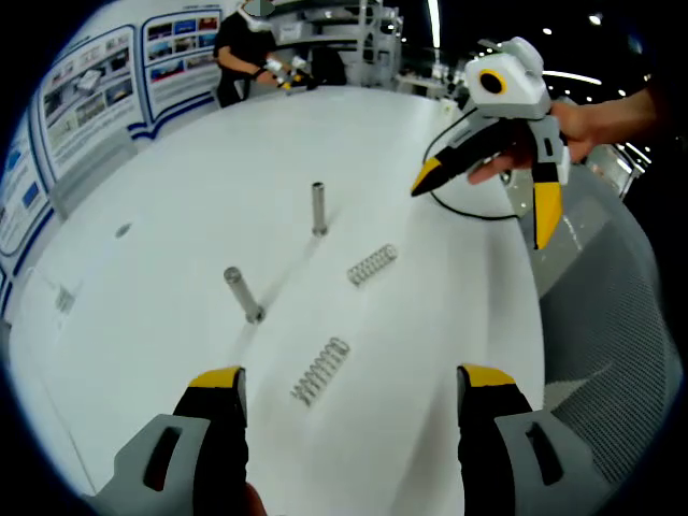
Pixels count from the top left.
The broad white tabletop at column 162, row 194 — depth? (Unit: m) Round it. ~0.30 m.
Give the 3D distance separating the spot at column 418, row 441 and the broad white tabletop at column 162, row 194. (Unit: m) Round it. ~0.50 m.
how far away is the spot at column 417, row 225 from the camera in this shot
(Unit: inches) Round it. ~10 in.
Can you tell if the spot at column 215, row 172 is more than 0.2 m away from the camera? Yes.
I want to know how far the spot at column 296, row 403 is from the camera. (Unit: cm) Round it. ~13 cm.
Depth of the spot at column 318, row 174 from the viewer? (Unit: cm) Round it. ~33 cm.
